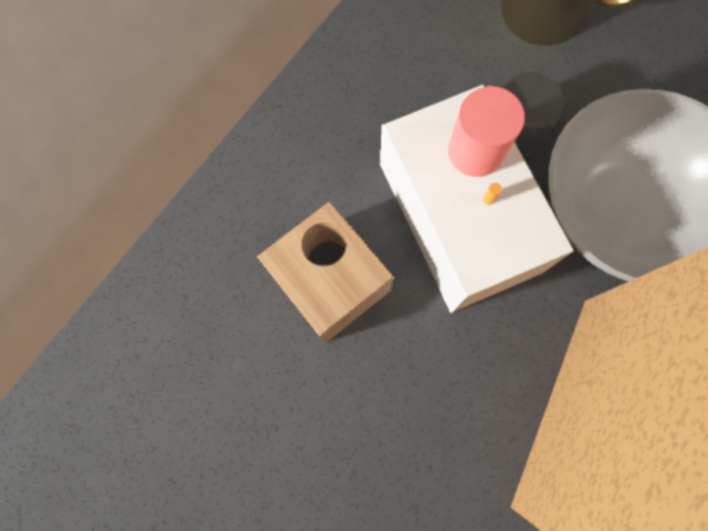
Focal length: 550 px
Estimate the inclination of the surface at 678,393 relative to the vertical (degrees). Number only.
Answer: 0
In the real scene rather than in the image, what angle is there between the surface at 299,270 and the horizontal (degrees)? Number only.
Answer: 0
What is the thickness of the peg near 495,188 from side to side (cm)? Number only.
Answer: 0.8
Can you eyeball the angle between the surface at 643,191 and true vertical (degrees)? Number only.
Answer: 90
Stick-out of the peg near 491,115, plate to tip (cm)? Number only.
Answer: 4.4
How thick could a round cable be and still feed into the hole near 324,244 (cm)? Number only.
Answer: 2.9
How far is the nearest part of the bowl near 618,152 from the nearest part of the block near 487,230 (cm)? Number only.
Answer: 0.8
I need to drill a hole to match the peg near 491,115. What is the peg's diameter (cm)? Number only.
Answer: 3.6
